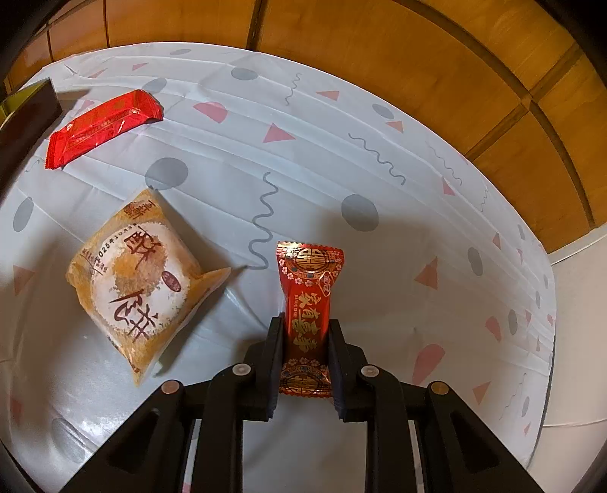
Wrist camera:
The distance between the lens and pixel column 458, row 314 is 15.9 cm.
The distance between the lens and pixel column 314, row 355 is 10.6 cm.
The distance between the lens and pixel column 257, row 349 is 9.8 cm.
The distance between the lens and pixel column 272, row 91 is 18.4 cm.
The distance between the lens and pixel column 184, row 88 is 15.7 cm.
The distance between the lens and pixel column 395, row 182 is 18.4 cm.
